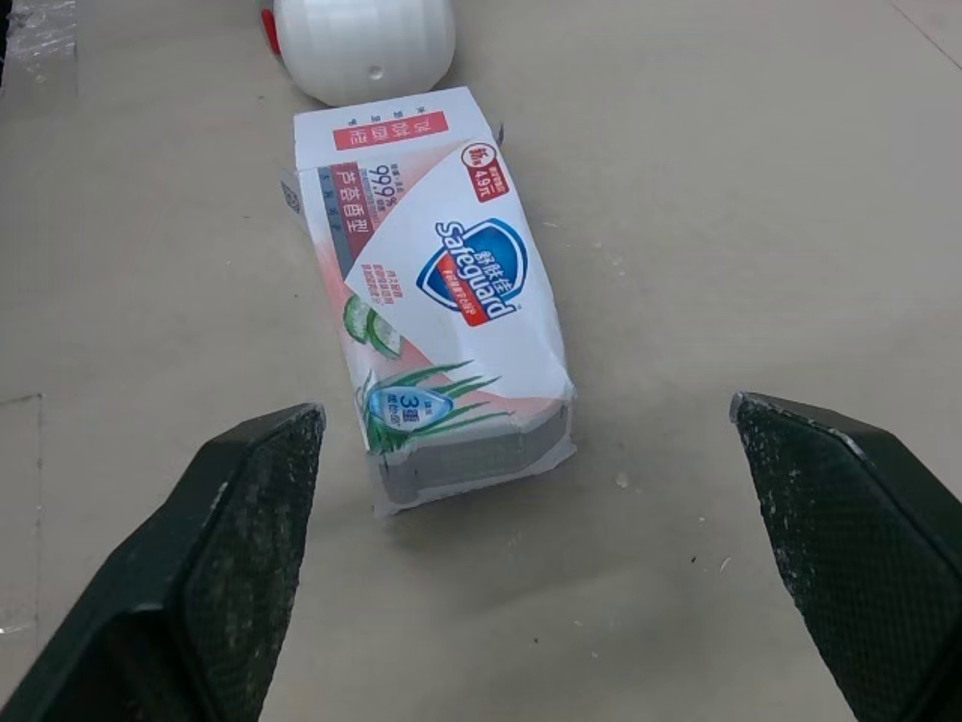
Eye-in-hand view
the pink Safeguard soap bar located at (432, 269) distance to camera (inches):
5.8
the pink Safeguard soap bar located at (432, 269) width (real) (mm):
51
